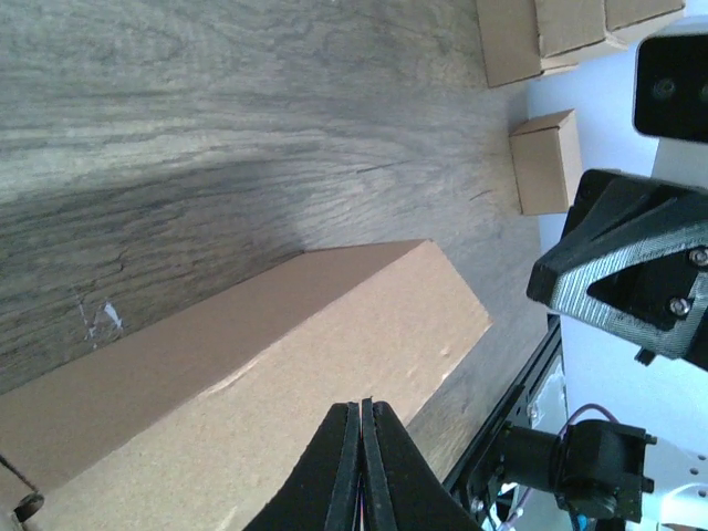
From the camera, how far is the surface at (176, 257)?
~0.21 metres.

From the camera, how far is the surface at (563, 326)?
~0.75 metres.

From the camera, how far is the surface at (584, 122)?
~0.63 metres.

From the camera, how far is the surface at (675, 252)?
~0.17 metres.

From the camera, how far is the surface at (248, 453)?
~0.12 metres.

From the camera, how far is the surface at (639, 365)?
~0.69 metres.

